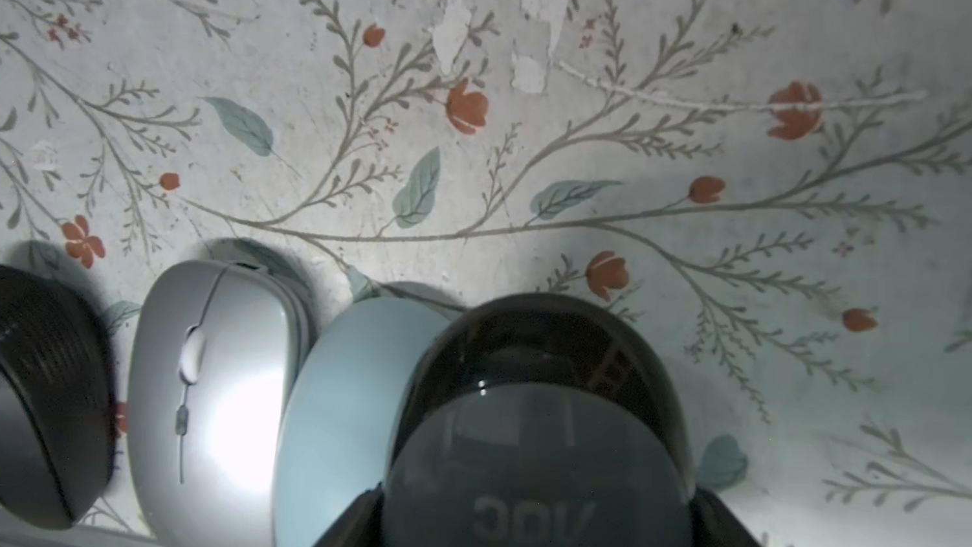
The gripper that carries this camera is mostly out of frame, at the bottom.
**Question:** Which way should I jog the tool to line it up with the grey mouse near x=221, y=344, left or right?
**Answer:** With the gripper as reference, the grey mouse near x=221, y=344 sits to the left.

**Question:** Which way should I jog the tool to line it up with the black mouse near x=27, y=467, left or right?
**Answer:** With the gripper as reference, the black mouse near x=27, y=467 sits to the left.

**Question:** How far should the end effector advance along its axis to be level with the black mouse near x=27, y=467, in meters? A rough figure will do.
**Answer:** Along where the gripper points, the separation between its tips and the black mouse near x=27, y=467 is 0.04 meters.

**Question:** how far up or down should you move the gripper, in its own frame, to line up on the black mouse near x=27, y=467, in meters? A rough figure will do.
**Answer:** The TCP, moving up or down in the end effector's frame to center on the black mouse near x=27, y=467, needs to go 0.04 meters down.

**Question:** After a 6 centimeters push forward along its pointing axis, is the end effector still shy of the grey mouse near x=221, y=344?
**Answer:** no

